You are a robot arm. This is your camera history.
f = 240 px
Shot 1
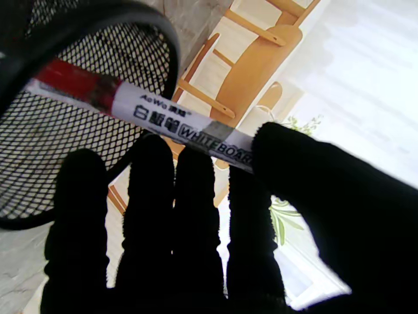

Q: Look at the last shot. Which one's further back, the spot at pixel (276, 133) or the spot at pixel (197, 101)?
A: spot at pixel (197, 101)
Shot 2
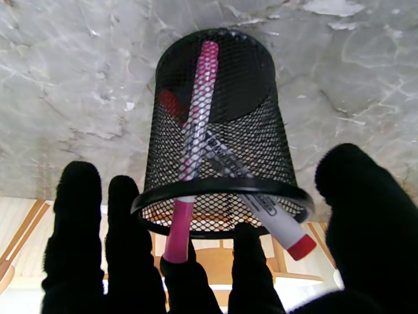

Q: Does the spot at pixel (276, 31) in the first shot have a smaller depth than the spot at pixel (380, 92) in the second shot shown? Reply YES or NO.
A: NO.
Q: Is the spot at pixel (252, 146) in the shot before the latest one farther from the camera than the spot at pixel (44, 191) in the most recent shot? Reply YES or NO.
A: NO.
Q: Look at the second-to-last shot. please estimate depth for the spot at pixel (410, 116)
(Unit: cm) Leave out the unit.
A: 28.3
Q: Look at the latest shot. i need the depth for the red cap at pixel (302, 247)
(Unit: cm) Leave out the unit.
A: 10.1
